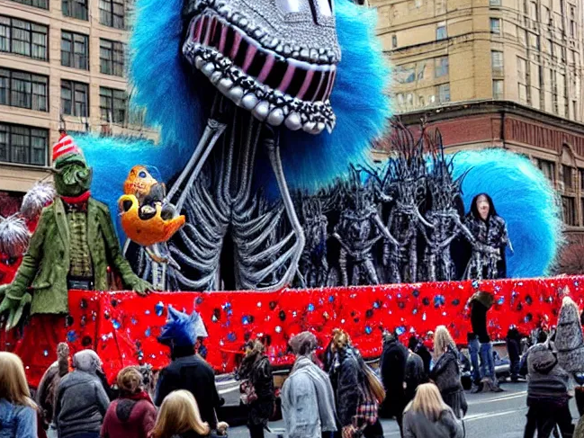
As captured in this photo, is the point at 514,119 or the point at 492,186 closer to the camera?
the point at 492,186

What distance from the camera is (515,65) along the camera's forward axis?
56.4 metres

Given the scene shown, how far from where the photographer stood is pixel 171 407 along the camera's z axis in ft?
19.8

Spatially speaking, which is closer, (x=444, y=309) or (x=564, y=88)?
(x=444, y=309)

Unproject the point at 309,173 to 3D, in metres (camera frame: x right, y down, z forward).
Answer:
(0.31, -0.83, 18.49)

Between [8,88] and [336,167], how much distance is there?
22.1m

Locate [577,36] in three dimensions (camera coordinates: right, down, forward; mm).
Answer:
(18013, -11537, 64947)

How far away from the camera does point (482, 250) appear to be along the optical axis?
25092 mm

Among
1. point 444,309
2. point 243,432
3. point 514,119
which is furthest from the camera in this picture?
point 514,119

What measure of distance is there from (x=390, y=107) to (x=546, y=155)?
131 feet

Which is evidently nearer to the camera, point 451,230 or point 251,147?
point 251,147

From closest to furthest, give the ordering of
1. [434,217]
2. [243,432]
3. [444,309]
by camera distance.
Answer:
1. [243,432]
2. [444,309]
3. [434,217]

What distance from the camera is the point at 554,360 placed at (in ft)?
30.6

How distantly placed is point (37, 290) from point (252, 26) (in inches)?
242

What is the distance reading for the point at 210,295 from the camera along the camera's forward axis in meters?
12.8

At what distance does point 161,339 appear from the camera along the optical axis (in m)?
7.61

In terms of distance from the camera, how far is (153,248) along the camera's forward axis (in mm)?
14831

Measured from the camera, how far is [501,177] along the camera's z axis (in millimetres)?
26459

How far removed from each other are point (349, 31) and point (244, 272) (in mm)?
4783

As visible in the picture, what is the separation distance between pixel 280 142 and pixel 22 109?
21987mm

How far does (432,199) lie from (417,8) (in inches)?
1388

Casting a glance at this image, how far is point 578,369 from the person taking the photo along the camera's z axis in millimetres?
13321

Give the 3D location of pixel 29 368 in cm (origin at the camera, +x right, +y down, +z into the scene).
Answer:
(-301, 171, 1168)
